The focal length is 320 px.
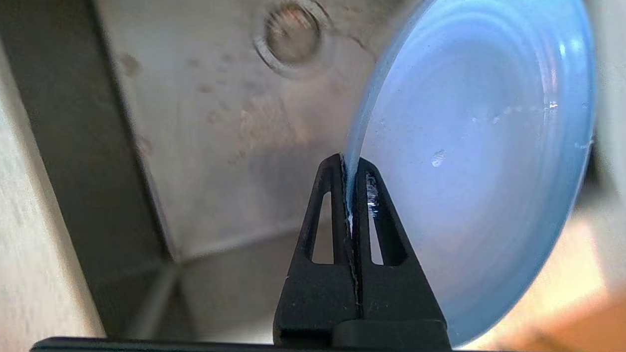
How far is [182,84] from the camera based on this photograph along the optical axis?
0.42 m

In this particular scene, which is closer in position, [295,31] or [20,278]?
[20,278]

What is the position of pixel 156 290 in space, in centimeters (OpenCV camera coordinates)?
(-16.7, 12.2, 34.1)

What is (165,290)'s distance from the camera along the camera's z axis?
0.35 meters

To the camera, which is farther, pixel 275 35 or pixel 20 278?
pixel 275 35

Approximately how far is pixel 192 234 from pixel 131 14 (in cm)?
28.7

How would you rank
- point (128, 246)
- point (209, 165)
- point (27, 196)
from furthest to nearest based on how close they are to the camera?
point (209, 165)
point (128, 246)
point (27, 196)

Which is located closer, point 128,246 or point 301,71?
point 128,246

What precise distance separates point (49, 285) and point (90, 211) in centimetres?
6.4

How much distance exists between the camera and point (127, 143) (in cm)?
39.3

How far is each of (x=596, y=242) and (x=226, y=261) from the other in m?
0.44

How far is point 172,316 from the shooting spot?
0.997 feet

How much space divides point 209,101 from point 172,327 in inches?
10.91

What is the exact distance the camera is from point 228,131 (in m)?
0.44

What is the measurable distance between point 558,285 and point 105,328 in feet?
1.39

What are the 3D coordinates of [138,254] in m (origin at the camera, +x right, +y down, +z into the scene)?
(-0.184, 0.083, 0.338)

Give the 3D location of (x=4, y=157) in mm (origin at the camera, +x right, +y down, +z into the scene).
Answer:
(-195, -12, 202)

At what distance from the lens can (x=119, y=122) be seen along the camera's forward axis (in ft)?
1.26

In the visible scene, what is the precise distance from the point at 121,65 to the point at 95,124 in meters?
0.12

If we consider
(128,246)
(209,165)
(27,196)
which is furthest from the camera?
(209,165)

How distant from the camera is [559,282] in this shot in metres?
0.34

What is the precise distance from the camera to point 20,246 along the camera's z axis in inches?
8.48

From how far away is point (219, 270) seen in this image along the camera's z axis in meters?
0.39
